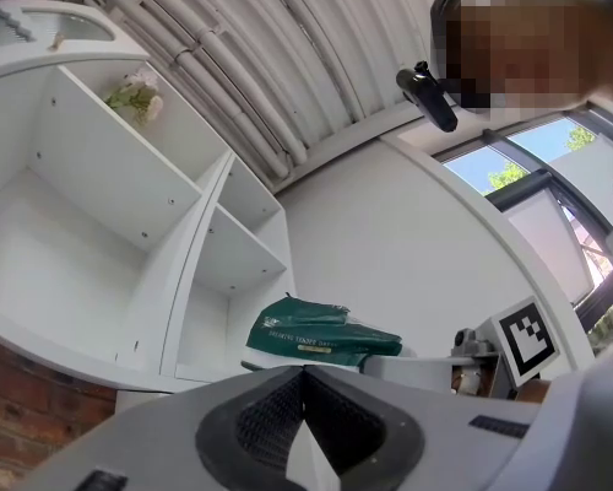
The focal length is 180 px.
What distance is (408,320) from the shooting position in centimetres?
61.5

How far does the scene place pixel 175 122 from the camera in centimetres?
47.8

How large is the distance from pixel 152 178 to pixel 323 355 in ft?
1.36

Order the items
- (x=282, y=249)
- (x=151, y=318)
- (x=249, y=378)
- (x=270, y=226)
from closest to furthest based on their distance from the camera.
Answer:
1. (x=249, y=378)
2. (x=151, y=318)
3. (x=282, y=249)
4. (x=270, y=226)

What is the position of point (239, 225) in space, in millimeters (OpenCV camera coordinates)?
(-152, -48, 412)

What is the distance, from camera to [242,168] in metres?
0.63

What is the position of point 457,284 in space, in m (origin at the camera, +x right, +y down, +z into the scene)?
(0.588, 0.134, 0.592)

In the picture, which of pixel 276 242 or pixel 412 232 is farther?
pixel 412 232

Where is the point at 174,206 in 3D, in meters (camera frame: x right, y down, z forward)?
(-0.277, -0.088, 0.343)

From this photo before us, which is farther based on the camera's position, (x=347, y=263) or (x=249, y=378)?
(x=347, y=263)

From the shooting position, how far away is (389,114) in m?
1.38

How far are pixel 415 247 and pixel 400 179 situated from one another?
20.19 inches

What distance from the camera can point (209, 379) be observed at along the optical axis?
169 millimetres

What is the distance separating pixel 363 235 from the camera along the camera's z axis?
97.1cm

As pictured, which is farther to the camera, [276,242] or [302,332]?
[276,242]

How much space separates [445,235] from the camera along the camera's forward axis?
72.8 centimetres

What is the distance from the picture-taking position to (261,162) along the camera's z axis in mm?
1357

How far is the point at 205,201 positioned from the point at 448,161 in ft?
6.37

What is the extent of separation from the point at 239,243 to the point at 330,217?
0.82 metres

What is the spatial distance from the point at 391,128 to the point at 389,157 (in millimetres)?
440

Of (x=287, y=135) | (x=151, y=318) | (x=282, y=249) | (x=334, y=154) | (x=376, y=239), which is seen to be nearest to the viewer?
(x=151, y=318)

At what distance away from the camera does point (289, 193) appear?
166.6 centimetres

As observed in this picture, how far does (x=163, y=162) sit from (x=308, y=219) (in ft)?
3.47
